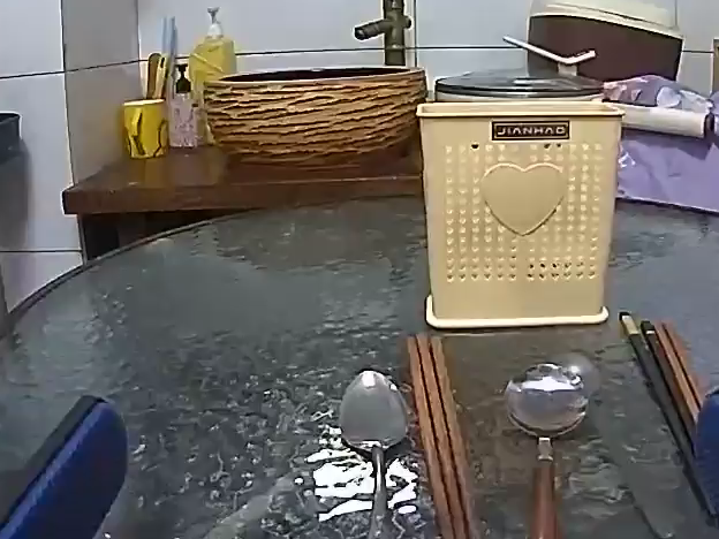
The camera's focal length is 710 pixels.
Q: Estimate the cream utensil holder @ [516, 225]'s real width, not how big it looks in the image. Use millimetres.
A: 132 millimetres.
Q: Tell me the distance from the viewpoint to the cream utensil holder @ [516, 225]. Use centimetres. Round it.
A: 49 centimetres.
